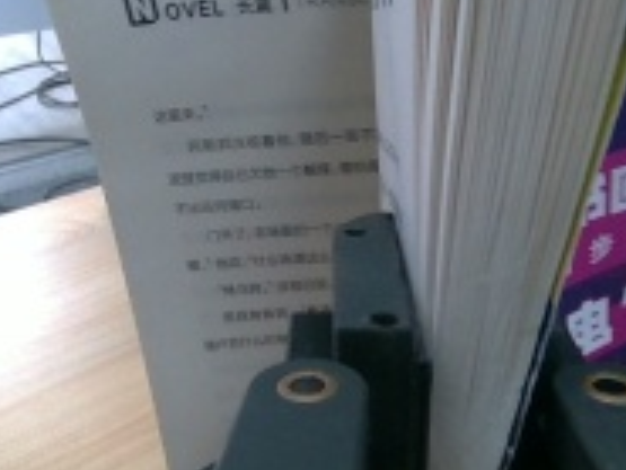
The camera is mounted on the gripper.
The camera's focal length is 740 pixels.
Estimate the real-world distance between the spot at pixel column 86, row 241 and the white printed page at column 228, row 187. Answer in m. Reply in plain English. Straight-line distance, the spot at pixel column 86, row 241 to the white printed page at column 228, row 187: 0.333 m.
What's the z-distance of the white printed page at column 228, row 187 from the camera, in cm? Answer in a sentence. Seen from the camera, the white printed page at column 228, row 187 lies at a depth of 15.0 cm.
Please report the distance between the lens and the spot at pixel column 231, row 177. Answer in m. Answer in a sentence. Looking through the camera, the spot at pixel column 231, row 177 is about 0.149 m away.
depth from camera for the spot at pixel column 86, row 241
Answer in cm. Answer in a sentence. The estimated depth of the spot at pixel column 86, row 241 from the camera is 46.0 cm.
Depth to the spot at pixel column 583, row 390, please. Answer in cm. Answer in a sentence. The z-distance from the camera to the spot at pixel column 583, row 390 is 7.2 cm.
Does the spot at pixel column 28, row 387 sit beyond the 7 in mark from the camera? yes
